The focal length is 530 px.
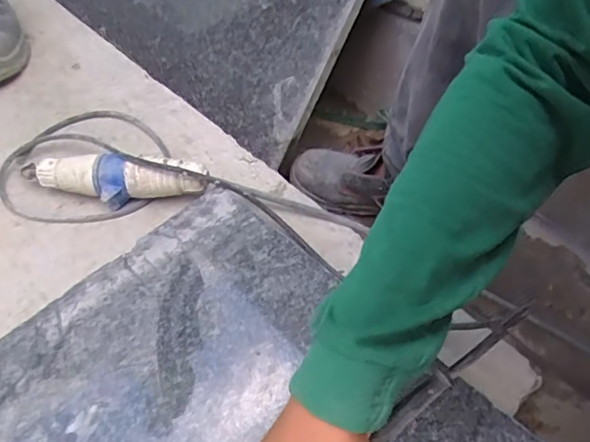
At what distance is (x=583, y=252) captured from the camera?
2.453ft

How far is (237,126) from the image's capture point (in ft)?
2.777

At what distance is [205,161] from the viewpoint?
26.29 inches

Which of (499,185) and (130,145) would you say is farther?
(130,145)

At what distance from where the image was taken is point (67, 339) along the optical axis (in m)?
0.482

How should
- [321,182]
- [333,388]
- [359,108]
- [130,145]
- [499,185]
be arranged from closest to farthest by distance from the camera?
[333,388]
[499,185]
[130,145]
[321,182]
[359,108]

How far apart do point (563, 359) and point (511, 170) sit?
20.20 inches

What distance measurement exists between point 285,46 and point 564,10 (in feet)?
1.818

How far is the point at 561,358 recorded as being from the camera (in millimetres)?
701

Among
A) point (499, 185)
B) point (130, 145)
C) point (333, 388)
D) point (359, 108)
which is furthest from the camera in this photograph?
point (359, 108)

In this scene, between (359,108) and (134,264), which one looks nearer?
(134,264)

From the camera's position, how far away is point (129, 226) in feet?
2.021

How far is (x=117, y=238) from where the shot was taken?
60.7 cm

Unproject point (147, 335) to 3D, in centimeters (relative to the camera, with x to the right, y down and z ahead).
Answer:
(-13.5, 10.5, 48.3)

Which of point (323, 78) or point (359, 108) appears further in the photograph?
point (359, 108)

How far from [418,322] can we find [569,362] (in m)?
0.537

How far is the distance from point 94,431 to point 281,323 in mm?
180

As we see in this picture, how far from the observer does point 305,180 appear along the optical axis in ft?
2.674

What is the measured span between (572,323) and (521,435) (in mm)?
350

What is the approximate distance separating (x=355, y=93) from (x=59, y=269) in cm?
57.4

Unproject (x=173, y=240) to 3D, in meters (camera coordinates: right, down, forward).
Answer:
(-0.126, 0.020, 0.546)

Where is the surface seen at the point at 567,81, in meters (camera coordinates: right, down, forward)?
(0.153, -0.078, 0.296)

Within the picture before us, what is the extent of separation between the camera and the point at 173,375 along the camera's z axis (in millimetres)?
461
